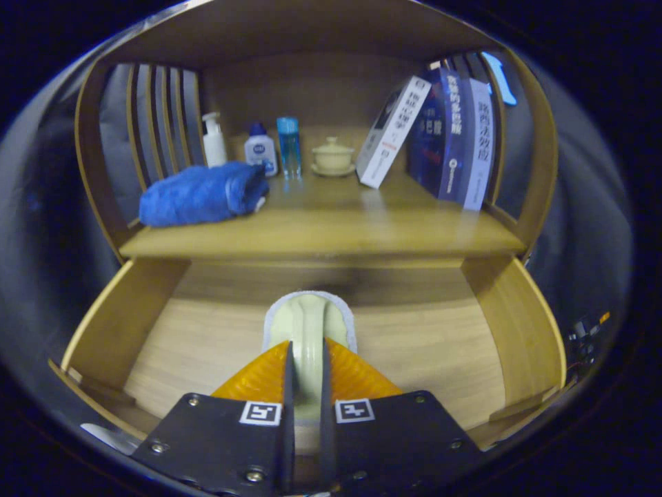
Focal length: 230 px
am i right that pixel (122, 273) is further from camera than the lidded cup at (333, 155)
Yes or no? no
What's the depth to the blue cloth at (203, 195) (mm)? ~234 mm
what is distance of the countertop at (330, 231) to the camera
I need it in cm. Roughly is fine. ~25 cm
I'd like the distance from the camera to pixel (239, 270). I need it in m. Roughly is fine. ~0.36 m
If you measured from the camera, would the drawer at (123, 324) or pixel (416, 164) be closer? the drawer at (123, 324)
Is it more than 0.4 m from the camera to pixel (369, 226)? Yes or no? no
